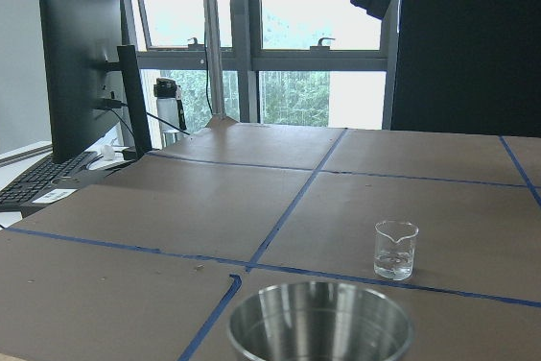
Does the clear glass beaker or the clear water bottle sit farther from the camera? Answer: the clear water bottle
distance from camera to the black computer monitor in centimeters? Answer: 95.0 centimetres
